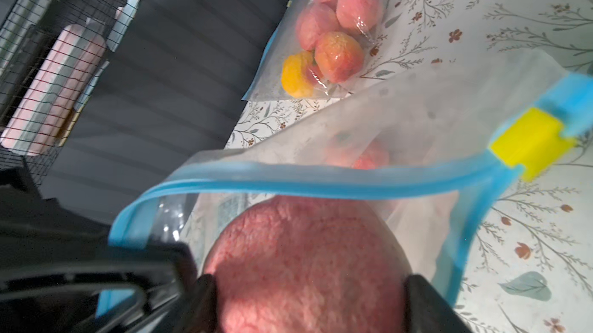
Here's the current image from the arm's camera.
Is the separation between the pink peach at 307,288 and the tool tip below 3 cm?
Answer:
yes
